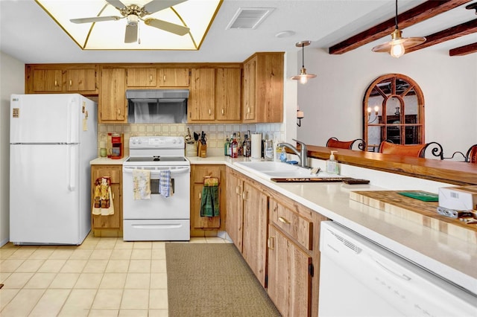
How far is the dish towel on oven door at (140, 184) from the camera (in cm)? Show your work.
Opposite edges: (141, 169), (142, 199)
Real span ≈ 32.6 cm
Span in pixels = √((142 − 141)² + (199 − 169)²) = 30 px
Focal length ≈ 340 px
Distance = focal length × real span / span in pixels = 340 × 32.6 / 30 = 369.5 cm
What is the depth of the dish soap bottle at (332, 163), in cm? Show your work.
Opposite edges: (332, 150), (332, 173)
Real span ≈ 17.3 cm
Span in pixels = 173 − 150 = 23 px
Distance = focal length × real span / span in pixels = 340 × 17.3 / 23 = 255.7 cm
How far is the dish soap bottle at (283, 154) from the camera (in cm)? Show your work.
Opposite edges: (283, 147), (283, 161)
Real span ≈ 14.3 cm
Span in pixels = 161 − 147 = 14 px
Distance = focal length × real span / span in pixels = 340 × 14.3 / 14 = 347.3 cm
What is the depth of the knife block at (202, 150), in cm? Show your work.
Opposite edges: (200, 140), (199, 157)
Real span ≈ 21.1 cm
Span in pixels = √((200 − 199)² + (157 − 140)²) = 17 px
Distance = focal length × real span / span in pixels = 340 × 21.1 / 17 = 422.0 cm
